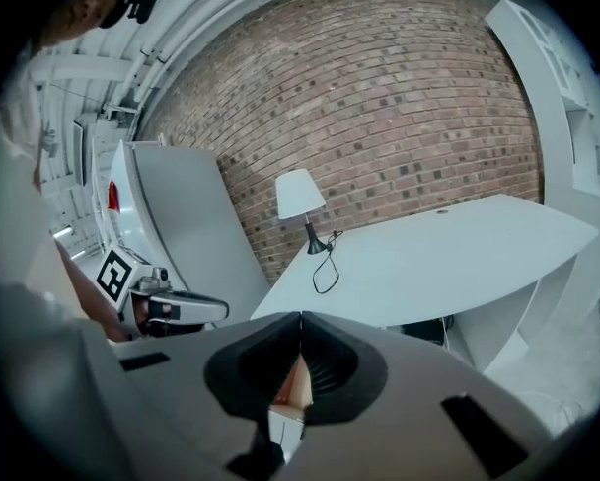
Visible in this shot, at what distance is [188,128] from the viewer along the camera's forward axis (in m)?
0.873

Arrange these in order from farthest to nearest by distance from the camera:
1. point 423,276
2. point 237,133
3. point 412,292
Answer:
point 237,133
point 423,276
point 412,292

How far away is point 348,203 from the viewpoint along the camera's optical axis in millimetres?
761

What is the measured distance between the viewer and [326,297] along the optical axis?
37.6 centimetres

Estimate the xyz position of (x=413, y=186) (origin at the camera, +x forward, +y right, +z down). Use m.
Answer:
(0.618, 0.575, -0.275)

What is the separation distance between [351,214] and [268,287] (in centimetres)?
75.6

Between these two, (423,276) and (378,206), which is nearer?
(423,276)

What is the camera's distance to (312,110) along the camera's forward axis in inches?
24.73

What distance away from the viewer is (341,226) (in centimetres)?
81.8

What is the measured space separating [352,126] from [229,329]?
0.866 metres

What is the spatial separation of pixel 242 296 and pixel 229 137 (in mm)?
1007

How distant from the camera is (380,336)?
62 millimetres

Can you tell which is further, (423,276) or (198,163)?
(198,163)

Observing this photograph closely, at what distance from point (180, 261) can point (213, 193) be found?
1.437 ft

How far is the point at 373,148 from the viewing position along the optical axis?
619 mm

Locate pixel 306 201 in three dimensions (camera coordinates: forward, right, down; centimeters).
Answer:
(56.3, 2.4, -14.8)

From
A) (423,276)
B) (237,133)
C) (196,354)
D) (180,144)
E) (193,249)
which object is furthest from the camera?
(180,144)

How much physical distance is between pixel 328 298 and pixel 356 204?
1.834 feet

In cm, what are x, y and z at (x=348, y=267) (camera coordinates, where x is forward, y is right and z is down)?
(47.1, 16.0, 8.8)

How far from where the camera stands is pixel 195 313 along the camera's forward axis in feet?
0.527

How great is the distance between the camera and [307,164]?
2.460 ft

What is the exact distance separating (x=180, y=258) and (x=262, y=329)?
68.0 centimetres

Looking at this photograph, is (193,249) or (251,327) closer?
(251,327)
